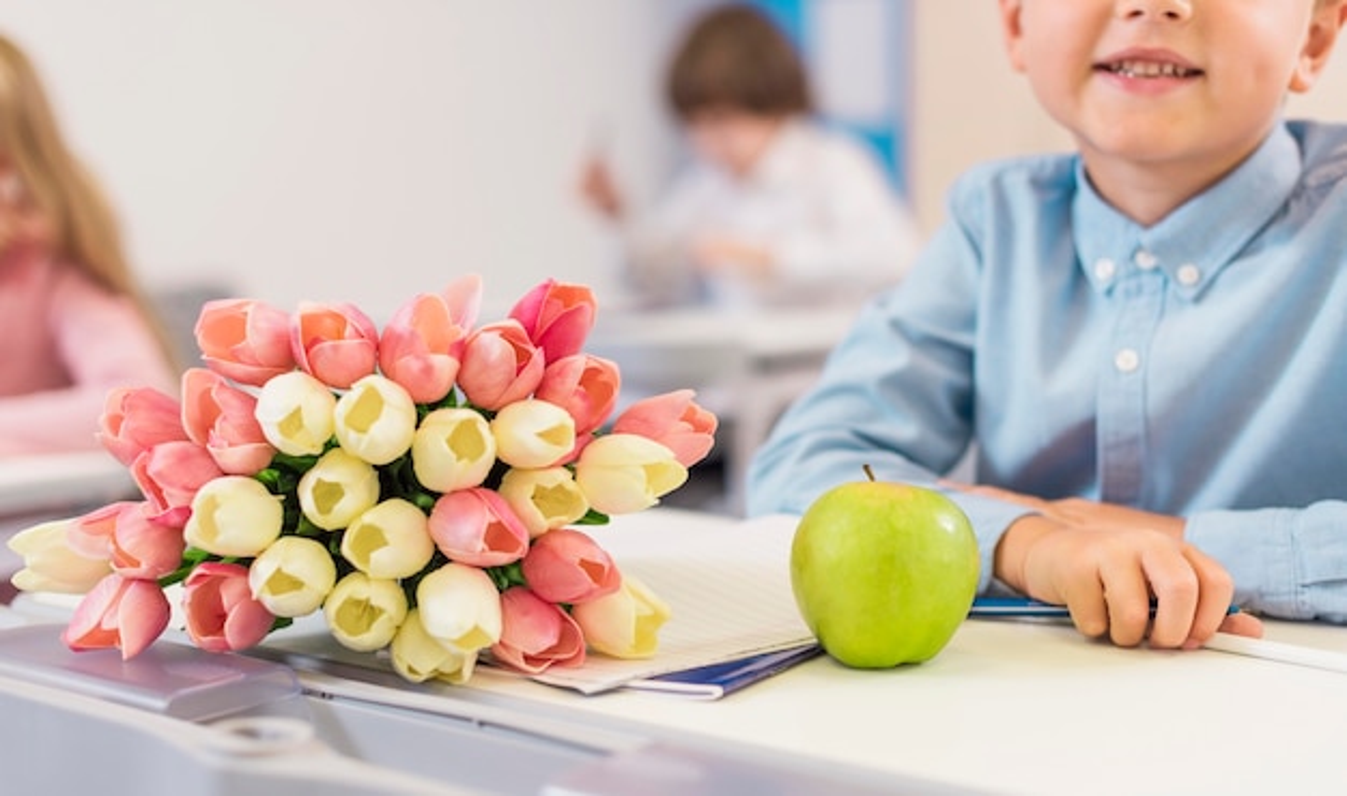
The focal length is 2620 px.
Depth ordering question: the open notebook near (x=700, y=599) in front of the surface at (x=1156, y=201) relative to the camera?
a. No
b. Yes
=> b
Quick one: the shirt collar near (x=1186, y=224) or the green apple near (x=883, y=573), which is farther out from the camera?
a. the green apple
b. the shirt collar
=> b
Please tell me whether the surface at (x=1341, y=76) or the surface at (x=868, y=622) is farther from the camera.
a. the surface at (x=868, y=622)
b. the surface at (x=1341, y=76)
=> b
